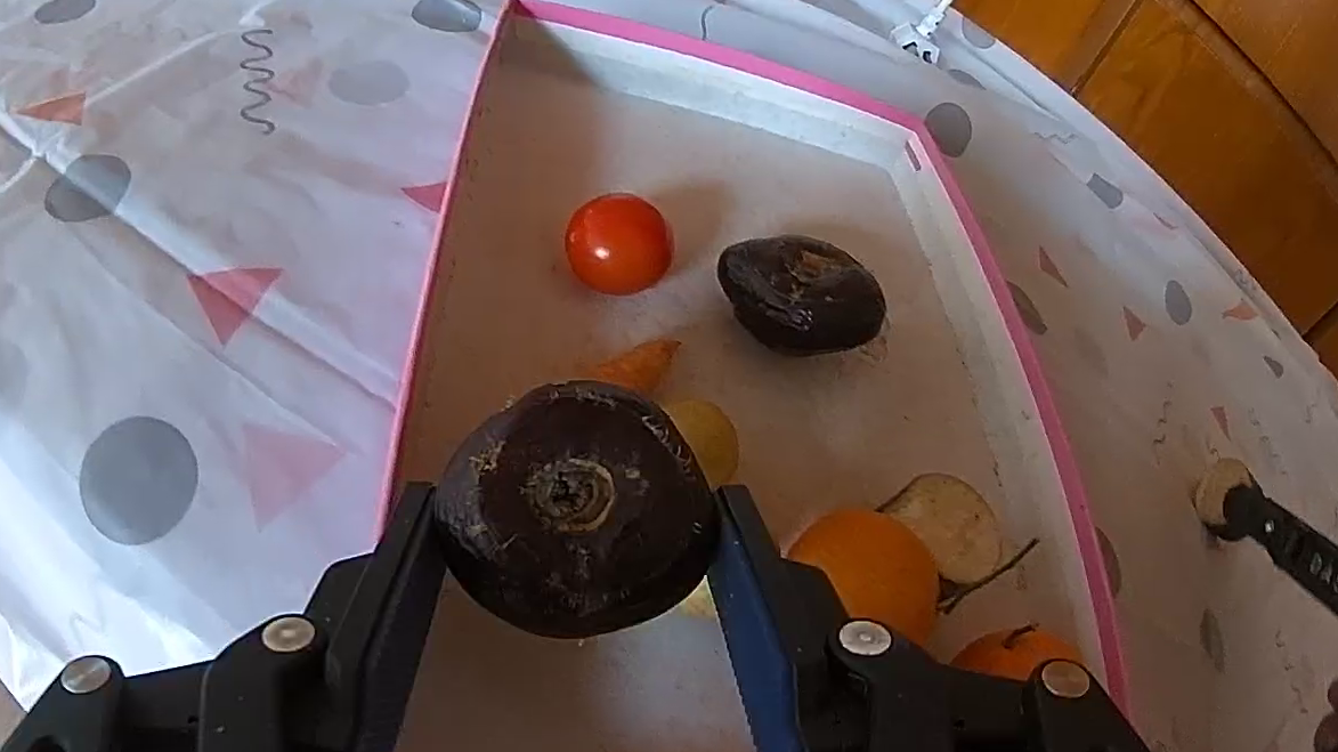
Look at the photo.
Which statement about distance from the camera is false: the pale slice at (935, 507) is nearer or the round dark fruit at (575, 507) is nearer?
the pale slice is nearer
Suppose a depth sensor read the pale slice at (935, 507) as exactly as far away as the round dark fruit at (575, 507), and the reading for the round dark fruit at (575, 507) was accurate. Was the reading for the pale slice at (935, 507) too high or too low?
too low
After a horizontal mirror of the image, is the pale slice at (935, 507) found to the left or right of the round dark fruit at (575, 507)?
left
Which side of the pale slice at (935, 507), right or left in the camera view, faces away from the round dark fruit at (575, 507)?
right
